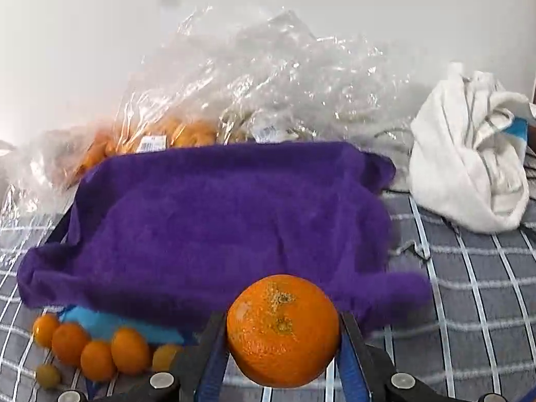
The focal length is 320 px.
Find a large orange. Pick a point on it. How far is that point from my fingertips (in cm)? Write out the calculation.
Where the fingertips would meet: pixel (285, 328), depth ≈ 12.9 cm
Large orange: pixel (282, 323), depth ≈ 9.9 cm
Ahead = object depth - fingertip depth = 9.9 - 12.9 = -3.0 cm
Right of the fingertips ≈ -0.1 cm
Down from the fingertips ≈ -1.0 cm
Total distance = √(ahead² + right² + down²) = √((-3.0)² + (-0.1)² + (-1.0)²) = 3.2 cm
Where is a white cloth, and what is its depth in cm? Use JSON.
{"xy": [468, 174], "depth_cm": 23.7}
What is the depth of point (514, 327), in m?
0.193
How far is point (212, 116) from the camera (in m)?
0.423
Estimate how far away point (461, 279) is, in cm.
23.4
